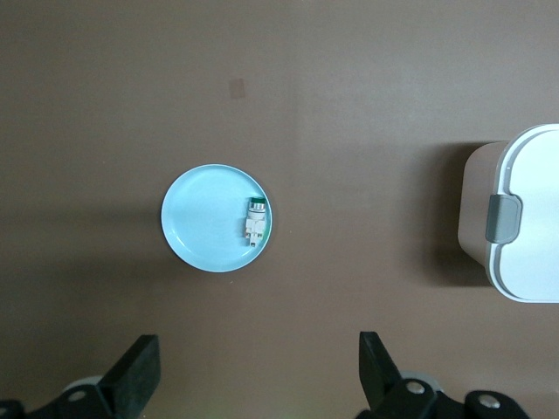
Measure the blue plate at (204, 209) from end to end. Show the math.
Physical span ≈ 18.6 cm
Endpoints: (162, 218), (272, 218)
Span in pixels = 272 - 162 = 110 px
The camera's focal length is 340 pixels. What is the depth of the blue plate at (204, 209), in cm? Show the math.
Distance from the camera = focal length · physical span / span in pixels = 340 · 18.6 / 110 = 57.5 cm
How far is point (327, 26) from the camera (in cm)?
52.9
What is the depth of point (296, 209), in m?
0.58
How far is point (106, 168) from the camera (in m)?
0.57
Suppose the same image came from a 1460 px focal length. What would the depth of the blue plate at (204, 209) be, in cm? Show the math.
Distance from the camera = focal length · physical span / span in pixels = 1460 · 18.6 / 110 = 246.9 cm
